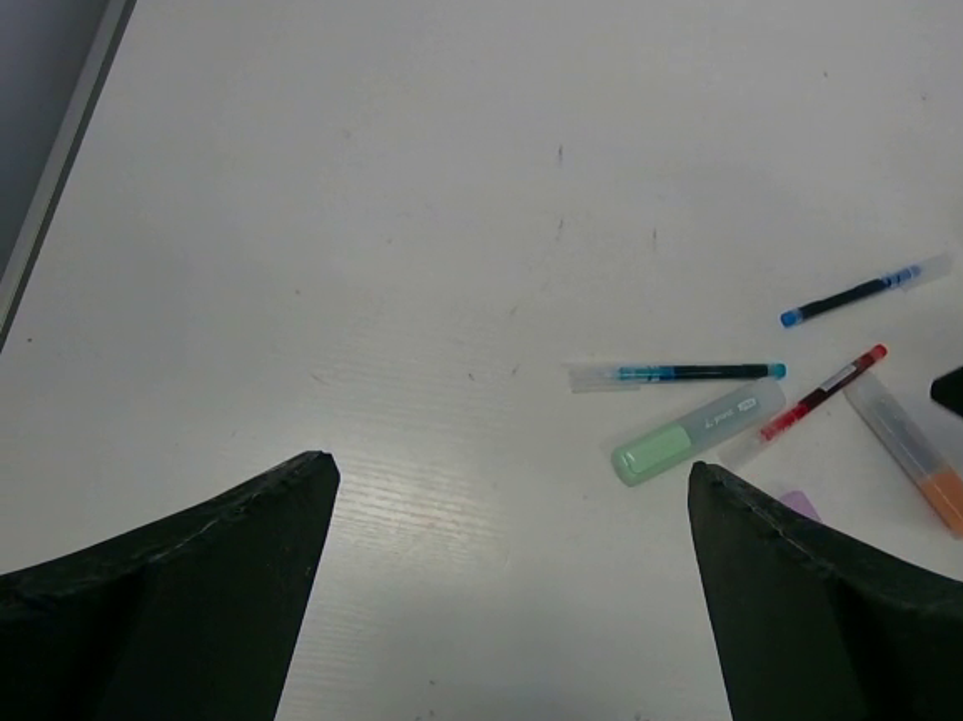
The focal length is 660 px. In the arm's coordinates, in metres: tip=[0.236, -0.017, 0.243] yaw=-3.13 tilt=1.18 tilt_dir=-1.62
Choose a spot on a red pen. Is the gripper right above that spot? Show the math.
Red pen: pixel (736, 456)
Going straight down, the gripper lands at: (463, 545)
Error right in the picture ≈ 0.166 m
Error up in the picture ≈ 0.057 m
Picture right, in the arm's axes = (cos(yaw), sin(yaw)) = (cos(-3.13), sin(-3.13)) = (-1.000, -0.012)
Picture up, in the arm's axes = (-sin(yaw), cos(yaw)) = (0.012, -1.000)
Move = error right × picture right + error up × picture up = 0.166 × (-1.000, -0.012) + 0.057 × (0.012, -1.000) = (-0.165, -0.059) m
Goal = tip + move = (0.236, -0.017) + (-0.165, -0.059) = (0.071, -0.076) m
Length of the move = √((-0.165)² + (-0.059)²) = 0.175 m
Lined up (within 0.02 m)? 0.175 ≥ 0.02, so no
